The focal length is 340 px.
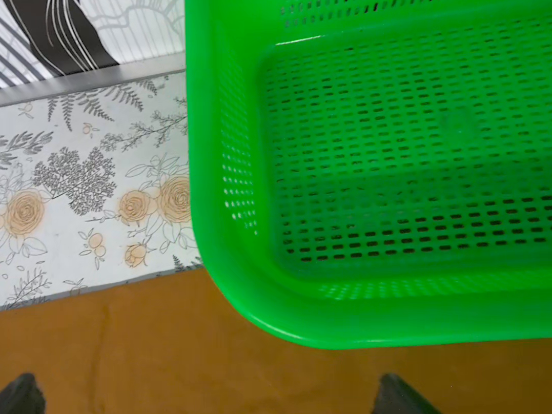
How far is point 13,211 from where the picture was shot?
0.277m

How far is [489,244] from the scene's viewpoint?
27.1 centimetres

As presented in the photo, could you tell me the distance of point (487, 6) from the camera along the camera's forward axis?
1.045 ft

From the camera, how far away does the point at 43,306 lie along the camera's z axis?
25.5 centimetres

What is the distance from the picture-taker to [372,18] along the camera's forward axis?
1.025ft

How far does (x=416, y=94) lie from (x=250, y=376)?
0.240 metres

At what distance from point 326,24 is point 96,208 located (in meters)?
0.250

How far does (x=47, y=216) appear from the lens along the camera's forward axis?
0.276 meters

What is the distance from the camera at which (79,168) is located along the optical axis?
288 millimetres

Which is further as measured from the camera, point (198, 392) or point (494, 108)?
point (494, 108)

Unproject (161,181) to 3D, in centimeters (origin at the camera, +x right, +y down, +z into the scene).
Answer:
(-10.0, -2.1, 28.6)

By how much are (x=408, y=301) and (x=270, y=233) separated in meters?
0.116

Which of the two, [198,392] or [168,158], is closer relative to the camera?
[198,392]

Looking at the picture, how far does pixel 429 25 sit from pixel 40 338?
40.2cm

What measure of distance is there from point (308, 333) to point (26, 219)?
26.7 cm

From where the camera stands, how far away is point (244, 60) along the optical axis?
0.951 feet

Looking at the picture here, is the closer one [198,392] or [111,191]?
[198,392]

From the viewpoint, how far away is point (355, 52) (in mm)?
313

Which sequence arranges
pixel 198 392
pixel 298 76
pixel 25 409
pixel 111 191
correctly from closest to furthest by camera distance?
pixel 25 409, pixel 198 392, pixel 111 191, pixel 298 76

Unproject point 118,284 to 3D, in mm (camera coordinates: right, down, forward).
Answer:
(-129, 59, 264)

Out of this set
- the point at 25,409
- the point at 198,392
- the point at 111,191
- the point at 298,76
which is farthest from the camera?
the point at 298,76

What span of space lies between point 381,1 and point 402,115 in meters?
0.090

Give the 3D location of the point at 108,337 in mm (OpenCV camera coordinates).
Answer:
(-131, 96, 252)
